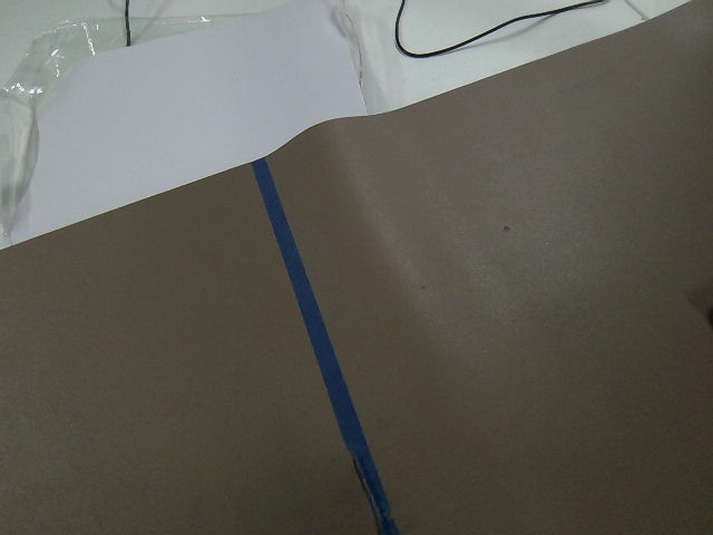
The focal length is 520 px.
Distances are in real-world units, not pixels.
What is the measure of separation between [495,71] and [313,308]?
0.35m

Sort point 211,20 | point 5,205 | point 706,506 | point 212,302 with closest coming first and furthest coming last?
1. point 706,506
2. point 212,302
3. point 5,205
4. point 211,20

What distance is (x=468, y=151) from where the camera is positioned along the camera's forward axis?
1.076 feet

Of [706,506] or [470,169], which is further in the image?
[470,169]

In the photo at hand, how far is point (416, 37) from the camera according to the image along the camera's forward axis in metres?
0.55

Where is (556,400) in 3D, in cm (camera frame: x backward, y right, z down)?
(-24.6, 9.5, 6.2)

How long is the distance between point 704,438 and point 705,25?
0.29m

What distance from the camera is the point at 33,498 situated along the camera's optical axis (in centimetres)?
25.4

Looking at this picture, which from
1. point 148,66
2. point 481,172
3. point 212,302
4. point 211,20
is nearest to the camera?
point 212,302

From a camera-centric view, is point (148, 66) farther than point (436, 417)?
Yes

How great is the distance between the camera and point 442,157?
12.91 inches

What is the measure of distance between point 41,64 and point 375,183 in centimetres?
49.3

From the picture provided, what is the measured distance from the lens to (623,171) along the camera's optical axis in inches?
12.03

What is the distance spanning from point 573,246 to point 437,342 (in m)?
0.09

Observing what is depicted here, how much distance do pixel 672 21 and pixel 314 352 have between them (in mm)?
339

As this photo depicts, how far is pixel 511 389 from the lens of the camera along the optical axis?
25.1cm

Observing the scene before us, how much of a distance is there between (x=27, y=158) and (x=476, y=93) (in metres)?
0.44

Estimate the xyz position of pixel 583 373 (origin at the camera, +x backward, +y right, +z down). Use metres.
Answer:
(-0.250, 0.109, 0.050)

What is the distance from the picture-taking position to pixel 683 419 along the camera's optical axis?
23.4cm

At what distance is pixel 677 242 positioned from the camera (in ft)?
0.91

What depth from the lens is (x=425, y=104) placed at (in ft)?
1.16

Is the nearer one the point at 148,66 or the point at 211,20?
the point at 148,66

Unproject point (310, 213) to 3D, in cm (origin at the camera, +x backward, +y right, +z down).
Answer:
(-31.8, -2.9, -3.5)
